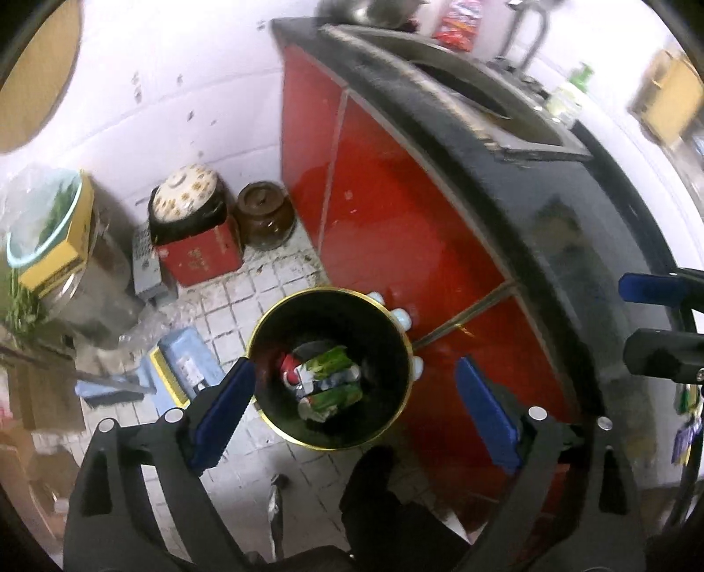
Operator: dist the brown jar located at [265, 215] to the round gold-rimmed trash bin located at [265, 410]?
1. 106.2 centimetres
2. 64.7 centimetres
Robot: 2
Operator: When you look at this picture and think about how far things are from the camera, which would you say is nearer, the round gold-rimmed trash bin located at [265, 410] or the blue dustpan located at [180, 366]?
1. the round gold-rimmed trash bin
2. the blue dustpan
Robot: 1
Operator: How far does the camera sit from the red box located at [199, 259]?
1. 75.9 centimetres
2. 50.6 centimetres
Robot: 1
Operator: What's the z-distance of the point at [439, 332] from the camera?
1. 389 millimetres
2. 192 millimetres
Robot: 1
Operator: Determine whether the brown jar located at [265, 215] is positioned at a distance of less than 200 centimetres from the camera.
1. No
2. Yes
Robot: 2
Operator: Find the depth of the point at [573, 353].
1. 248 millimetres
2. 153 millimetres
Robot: 2
